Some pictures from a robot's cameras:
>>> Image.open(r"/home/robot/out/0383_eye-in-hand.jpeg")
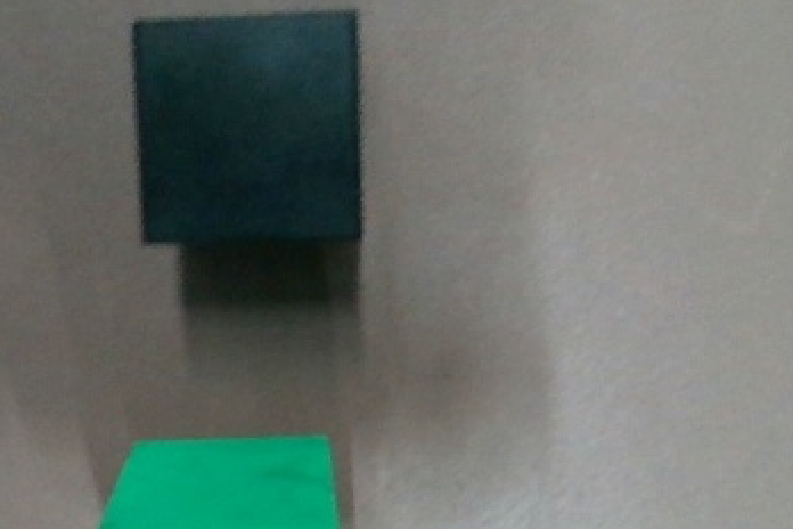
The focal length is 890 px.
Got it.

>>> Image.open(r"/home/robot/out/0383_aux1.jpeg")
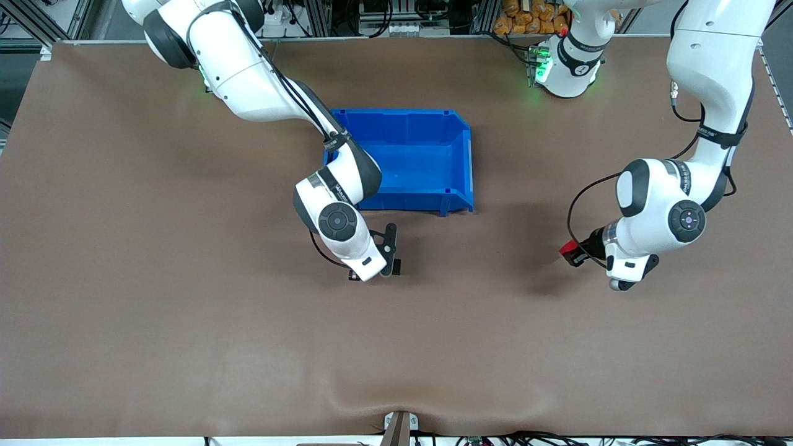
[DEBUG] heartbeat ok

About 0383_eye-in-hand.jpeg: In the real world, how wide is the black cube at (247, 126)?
0.033 meters
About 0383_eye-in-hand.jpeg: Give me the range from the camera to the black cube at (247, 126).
0.132 meters
